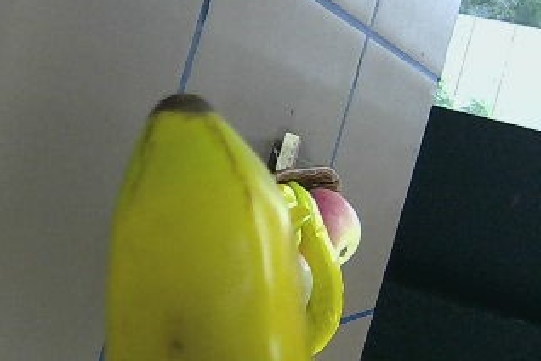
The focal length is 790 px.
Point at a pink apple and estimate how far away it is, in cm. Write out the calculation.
Location: (339, 215)
Edges: (328, 190), (353, 251)
Size in pixels = √((353 − 328)² + (251 − 190)²) = 66 px
Actual size ≈ 7.1 cm
Distance = focal length × actual size ÷ size in pixels = 790 × 7.1 ÷ 66 = 85.0 cm
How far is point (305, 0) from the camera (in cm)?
81.0
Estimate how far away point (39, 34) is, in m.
0.492
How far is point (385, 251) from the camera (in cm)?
129.2
